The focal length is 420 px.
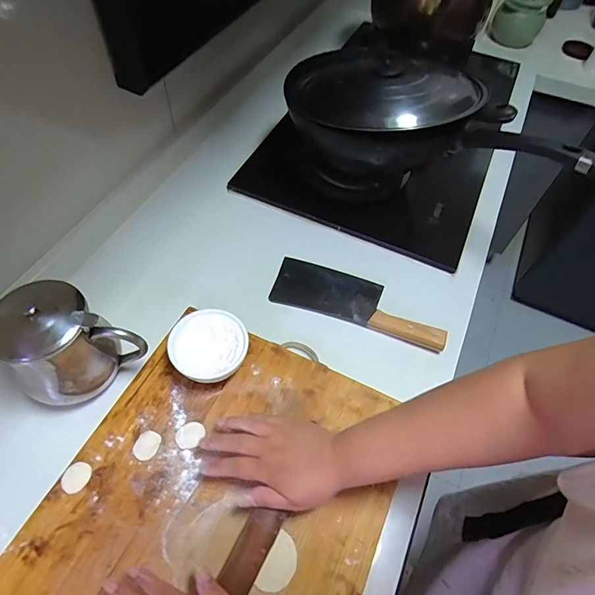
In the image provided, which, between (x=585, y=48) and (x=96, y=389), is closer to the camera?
(x=96, y=389)

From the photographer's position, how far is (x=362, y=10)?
45.07 inches

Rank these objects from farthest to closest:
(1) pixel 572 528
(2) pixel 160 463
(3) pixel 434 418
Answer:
(2) pixel 160 463 → (3) pixel 434 418 → (1) pixel 572 528

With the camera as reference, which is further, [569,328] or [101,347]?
[569,328]

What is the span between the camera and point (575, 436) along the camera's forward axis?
31.3 cm

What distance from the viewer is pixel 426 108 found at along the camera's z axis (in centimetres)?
59.5

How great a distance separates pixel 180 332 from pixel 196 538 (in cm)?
23.4

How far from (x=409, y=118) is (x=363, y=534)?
1.755 feet

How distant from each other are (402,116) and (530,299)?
1.303m

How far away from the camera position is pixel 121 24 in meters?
0.544

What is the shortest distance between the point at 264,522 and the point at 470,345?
1.621m

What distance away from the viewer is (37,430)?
537mm

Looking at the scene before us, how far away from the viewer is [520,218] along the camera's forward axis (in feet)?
4.258

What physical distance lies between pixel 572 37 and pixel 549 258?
67.7 cm

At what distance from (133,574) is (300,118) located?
0.612 m

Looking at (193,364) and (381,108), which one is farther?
(381,108)

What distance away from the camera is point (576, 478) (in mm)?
315

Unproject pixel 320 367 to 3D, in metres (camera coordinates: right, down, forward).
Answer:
(0.032, 0.096, 0.574)

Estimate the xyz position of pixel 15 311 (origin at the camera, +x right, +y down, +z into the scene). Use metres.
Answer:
(-0.305, 0.015, 0.452)

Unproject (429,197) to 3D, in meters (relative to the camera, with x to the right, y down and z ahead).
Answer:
(0.255, -0.194, 0.808)

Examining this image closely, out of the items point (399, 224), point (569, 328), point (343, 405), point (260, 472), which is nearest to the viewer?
point (260, 472)

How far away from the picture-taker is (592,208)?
3.967 ft

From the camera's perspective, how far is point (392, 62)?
2.162 ft
